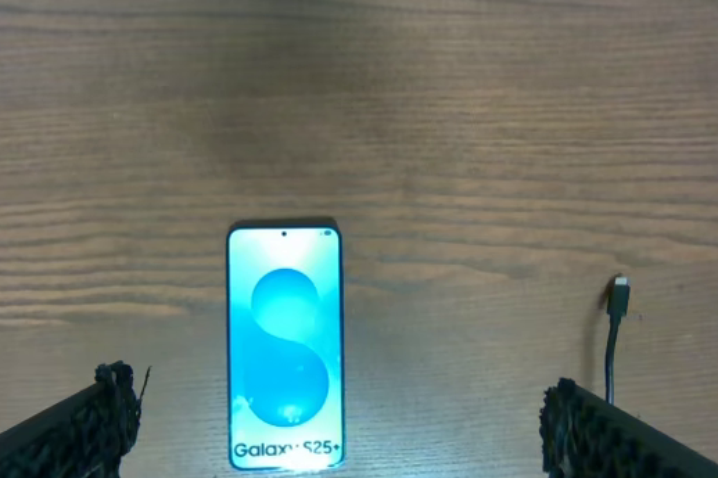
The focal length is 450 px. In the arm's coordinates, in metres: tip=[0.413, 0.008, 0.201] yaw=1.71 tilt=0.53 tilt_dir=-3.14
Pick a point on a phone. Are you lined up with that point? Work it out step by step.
Phone: at (283, 251)
Going straight down, the gripper lands at: (313, 323)
Error right in the picture ~ -0.021 m
Error up in the picture ~ 0.046 m
Picture right, in the arm's axes = (cos(yaw), sin(yaw)) = (cos(1.71), sin(1.71)) = (-0.139, 0.990)
Picture up, in the arm's axes = (-sin(yaw), cos(yaw)) = (-0.990, -0.139)
Move = error right * picture right + error up * picture up = -0.021 * (-0.139, 0.990) + 0.046 * (-0.990, -0.139) = (-0.043, -0.027) m
Goal = tip + move = (0.413, 0.008) + (-0.043, -0.027) = (0.370, -0.019) m
Length of the move = sqrt((-0.043)**2 + (-0.027)**2) = 0.051 m
Lined up (within 0.02 m)? 0.051 >= 0.02, so no
